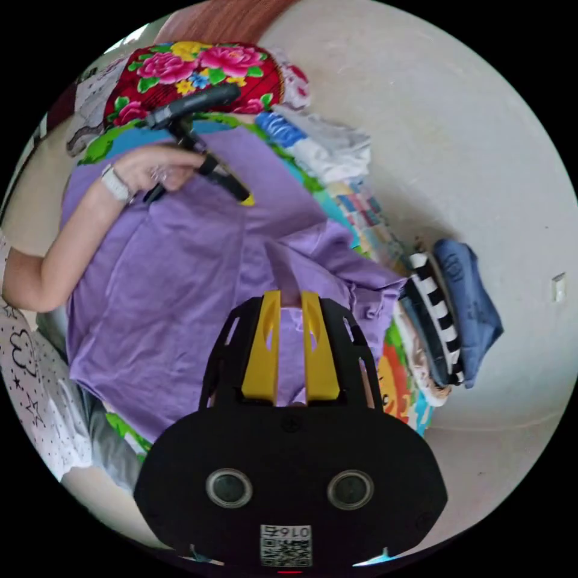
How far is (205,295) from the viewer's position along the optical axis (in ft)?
0.778

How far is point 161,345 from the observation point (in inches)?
7.36

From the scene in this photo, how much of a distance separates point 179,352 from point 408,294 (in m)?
0.557

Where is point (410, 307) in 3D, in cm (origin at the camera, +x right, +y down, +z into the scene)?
(35.9, 4.3, 43.6)

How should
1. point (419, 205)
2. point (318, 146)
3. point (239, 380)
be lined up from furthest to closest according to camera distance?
1. point (419, 205)
2. point (318, 146)
3. point (239, 380)

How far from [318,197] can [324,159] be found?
130 millimetres

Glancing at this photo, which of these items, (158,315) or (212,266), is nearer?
(158,315)

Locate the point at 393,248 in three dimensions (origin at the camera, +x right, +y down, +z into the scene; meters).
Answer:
(0.446, -0.197, 0.645)

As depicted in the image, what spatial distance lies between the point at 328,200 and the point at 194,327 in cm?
52.2

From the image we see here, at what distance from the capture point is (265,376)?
0.213 feet

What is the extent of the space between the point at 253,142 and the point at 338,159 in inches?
10.85

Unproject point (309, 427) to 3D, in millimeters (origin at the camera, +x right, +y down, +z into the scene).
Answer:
(6, 42, 44)

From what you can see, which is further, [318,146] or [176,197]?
[318,146]

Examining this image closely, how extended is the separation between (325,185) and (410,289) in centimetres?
44.6

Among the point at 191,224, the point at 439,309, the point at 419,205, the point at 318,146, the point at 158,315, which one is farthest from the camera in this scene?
the point at 419,205

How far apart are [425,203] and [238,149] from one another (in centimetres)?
73.1

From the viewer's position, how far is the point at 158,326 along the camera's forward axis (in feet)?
0.627

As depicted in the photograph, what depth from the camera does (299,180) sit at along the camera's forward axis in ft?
1.525

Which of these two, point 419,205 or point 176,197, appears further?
point 419,205

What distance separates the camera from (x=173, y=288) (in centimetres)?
21.4

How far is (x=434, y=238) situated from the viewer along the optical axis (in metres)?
0.556

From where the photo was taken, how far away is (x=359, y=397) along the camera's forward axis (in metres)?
0.056

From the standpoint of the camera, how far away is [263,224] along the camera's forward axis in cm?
33.4
